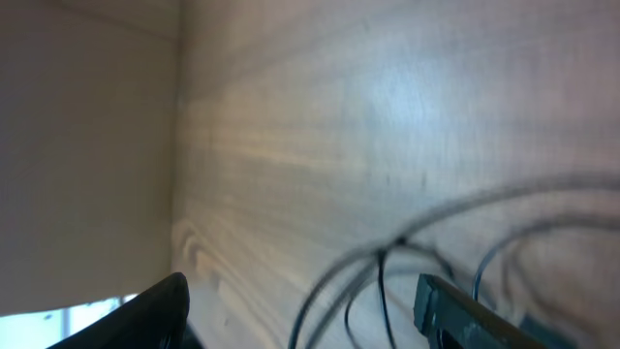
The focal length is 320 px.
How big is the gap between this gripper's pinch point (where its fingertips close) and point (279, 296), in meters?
0.36

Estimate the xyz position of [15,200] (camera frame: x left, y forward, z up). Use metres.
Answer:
(0.620, 0.661, -0.056)

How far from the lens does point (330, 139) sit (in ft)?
1.13

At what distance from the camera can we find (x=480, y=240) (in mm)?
221

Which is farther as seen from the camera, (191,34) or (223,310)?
(191,34)

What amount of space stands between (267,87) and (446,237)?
31.6 centimetres

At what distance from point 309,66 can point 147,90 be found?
566 millimetres

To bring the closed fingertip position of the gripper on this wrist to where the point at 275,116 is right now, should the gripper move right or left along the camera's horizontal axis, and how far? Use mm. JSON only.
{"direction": "left", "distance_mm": 43}

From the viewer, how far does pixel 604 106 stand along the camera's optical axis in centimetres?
17.1

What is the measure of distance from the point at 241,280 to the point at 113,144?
48.9 cm

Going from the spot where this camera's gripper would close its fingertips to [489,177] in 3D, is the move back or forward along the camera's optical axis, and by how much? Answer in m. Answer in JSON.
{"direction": "forward", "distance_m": 0.123}

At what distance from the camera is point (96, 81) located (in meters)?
0.71

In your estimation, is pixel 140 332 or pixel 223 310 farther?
pixel 223 310

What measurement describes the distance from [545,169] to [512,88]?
0.185 ft

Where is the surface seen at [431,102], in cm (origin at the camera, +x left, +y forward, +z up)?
(-10.0, 25.2, 5.8)

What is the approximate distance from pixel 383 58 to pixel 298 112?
13.4 centimetres

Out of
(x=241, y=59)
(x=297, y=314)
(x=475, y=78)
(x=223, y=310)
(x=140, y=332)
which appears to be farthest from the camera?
(x=223, y=310)

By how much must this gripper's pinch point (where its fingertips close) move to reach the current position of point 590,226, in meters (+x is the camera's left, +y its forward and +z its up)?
(-0.160, 0.080, 0.005)

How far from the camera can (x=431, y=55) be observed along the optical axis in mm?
252

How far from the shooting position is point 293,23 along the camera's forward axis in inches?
15.91

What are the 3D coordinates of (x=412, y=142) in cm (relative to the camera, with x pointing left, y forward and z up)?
(-8.9, 26.6, 2.7)

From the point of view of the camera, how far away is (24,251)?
0.68 meters

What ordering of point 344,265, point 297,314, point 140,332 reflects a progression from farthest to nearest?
point 297,314 > point 344,265 > point 140,332

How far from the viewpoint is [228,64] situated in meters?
0.56

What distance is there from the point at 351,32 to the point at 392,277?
0.802ft

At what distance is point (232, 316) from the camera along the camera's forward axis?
542mm
